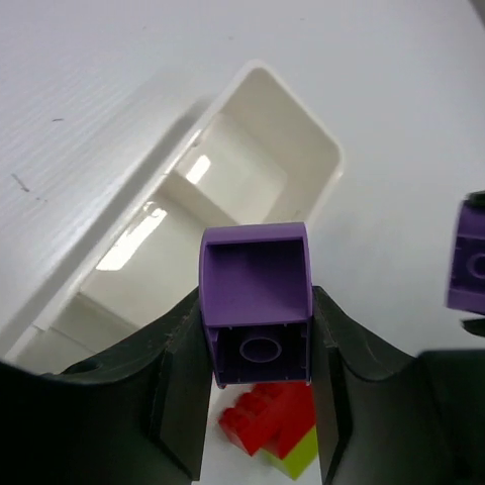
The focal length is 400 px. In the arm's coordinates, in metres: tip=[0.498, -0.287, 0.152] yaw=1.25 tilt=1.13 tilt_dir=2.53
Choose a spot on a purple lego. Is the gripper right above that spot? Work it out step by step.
Purple lego: at (254, 267)
Where the gripper would land: (261, 292)
Gap right in the image ≈ -0.013 m
Gap up in the image ≈ 0.006 m
Image right, in the arm's axes = (cos(yaw), sin(yaw)) = (cos(1.25), sin(1.25)) = (0.315, 0.949)
Image up, in the arm's axes = (-sin(yaw), cos(yaw)) = (-0.949, 0.315)
Move = gap right × image right + gap up × image up = -0.013 × (0.315, 0.949) + 0.006 × (-0.949, 0.315) = (-0.010, -0.010) m
Goal = tip + move = (0.498, -0.287) + (-0.010, -0.010) = (0.488, -0.297) m
Distance to move = √((-0.010)² + (-0.010)²) = 0.014 m
Lined up (within 0.02 m)? 0.014 < 0.02, so yes
